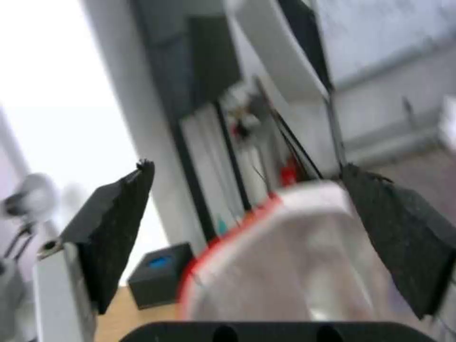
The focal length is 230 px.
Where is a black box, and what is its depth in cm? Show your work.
Pixel: (154, 281)
Edge pixels: (129, 286), (183, 271)
Apparent span = √((183 - 129)² + (286 - 271)²) = 56 px
Real span ≈ 19.2 cm
Distance = focal length × real span / apparent span = 230 × 19.2 / 56 = 78.9 cm
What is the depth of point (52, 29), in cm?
74.3
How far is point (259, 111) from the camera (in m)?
2.484
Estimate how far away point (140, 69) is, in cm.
87.5
